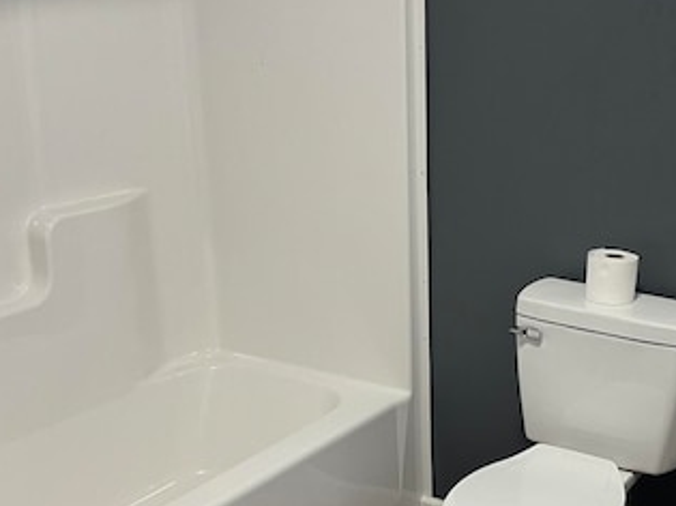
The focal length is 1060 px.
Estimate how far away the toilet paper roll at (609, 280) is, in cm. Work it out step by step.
Opposite edges: (612, 248), (612, 306)
Physical size ≈ 12.2 cm
Size in pixels = 306 − 248 = 58 px
Depth = focal length × physical size / size in pixels = 1060 × 12.2 / 58 = 223.0 cm
